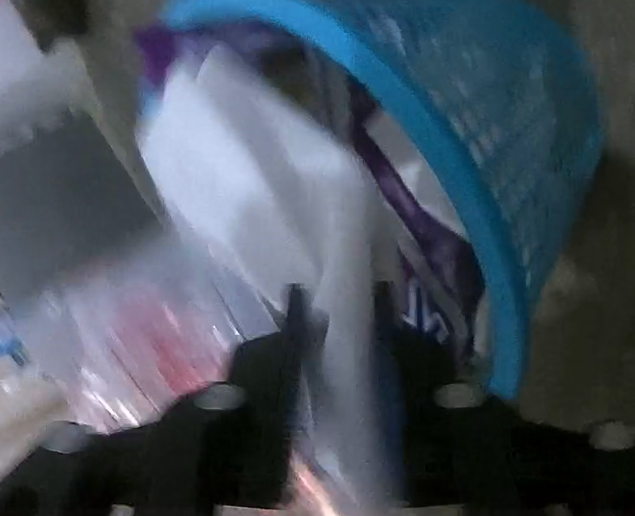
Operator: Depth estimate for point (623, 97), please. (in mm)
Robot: about 281 millimetres
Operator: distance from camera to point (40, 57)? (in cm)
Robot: about 98.7 centimetres
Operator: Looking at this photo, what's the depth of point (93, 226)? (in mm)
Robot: about 1052 millimetres
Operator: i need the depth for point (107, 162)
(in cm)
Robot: about 112.7 centimetres
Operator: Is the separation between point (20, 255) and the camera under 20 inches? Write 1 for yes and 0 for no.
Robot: 0
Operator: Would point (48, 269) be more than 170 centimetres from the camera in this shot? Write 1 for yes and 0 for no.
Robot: 0
